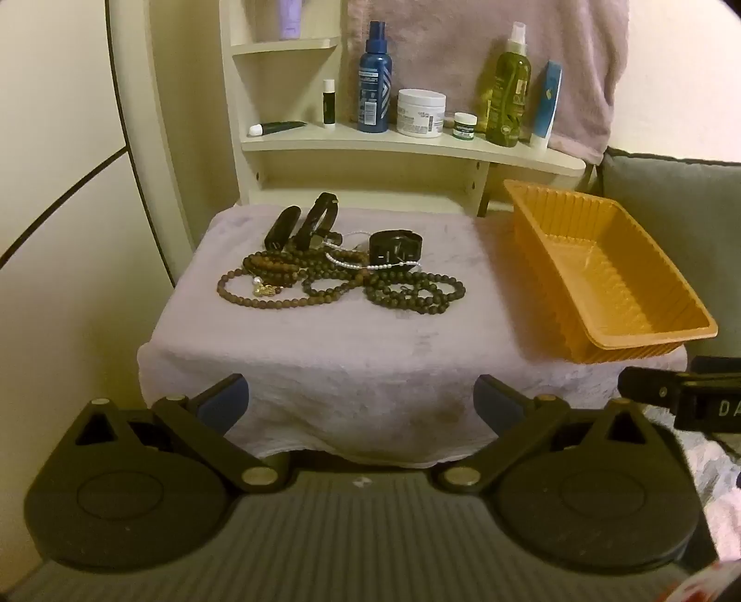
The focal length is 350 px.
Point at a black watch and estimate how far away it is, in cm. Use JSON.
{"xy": [396, 243], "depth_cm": 34.2}
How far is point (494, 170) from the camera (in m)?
0.415
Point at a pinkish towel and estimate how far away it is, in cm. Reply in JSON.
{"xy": [486, 56], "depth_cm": 36.1}
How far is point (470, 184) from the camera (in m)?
0.482
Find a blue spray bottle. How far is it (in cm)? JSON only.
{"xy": [374, 84], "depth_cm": 36.5}
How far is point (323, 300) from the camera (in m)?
0.319
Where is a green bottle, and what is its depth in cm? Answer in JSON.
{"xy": [507, 88], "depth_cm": 36.0}
